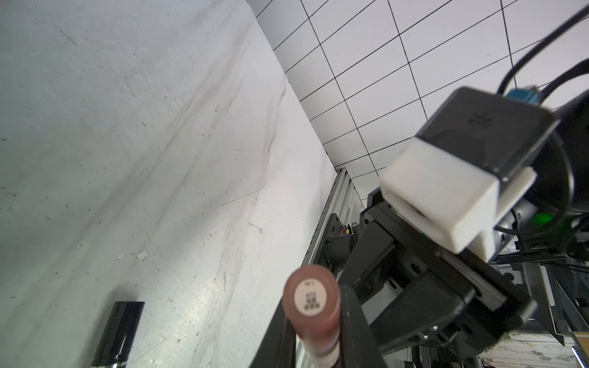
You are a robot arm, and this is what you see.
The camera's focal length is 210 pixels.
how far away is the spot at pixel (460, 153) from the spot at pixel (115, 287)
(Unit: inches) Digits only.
9.6
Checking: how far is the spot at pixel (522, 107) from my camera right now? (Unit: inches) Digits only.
2.7
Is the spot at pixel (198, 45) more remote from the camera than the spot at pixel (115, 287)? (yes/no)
Yes.
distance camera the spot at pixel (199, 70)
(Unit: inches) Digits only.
11.4
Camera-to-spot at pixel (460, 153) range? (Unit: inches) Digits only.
2.8
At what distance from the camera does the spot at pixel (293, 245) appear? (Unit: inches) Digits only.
14.3
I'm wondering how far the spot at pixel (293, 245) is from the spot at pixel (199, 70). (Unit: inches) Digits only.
11.4
